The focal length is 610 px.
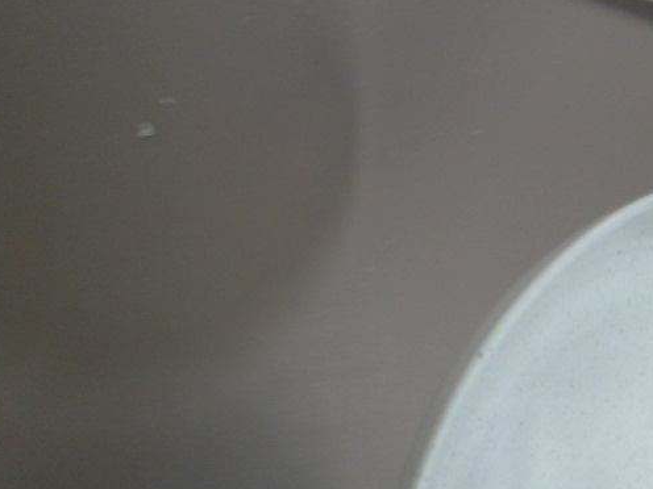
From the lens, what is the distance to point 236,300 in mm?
311

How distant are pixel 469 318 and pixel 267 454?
0.489 feet

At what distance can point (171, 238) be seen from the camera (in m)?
0.291

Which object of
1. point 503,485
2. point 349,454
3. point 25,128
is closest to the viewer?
point 503,485

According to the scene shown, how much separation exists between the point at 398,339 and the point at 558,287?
189 millimetres

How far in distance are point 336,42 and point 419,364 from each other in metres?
0.192

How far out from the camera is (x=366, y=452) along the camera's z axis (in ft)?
1.192

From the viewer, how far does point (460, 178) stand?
36.1cm

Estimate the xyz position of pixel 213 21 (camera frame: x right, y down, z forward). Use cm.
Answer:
(-5.1, -10.1, 28.4)

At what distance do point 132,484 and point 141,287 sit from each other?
0.329ft

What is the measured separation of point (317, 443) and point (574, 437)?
0.192 meters

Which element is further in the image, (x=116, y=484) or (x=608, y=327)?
(x=116, y=484)

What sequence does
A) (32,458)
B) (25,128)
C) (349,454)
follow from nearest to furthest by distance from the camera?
(25,128) → (32,458) → (349,454)

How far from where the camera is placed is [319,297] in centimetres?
33.2

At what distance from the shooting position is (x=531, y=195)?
389 mm

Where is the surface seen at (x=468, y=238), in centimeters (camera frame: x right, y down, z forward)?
(8.6, -0.4, 37.2)

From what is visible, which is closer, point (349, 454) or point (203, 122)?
point (203, 122)

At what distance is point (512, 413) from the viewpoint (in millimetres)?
175

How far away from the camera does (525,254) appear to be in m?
0.396

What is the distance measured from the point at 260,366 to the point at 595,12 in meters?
0.301

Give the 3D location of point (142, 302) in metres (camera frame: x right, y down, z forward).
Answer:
(-0.086, 0.028, 0.289)

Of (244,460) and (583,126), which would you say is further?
(583,126)

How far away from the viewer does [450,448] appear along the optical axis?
16.8cm
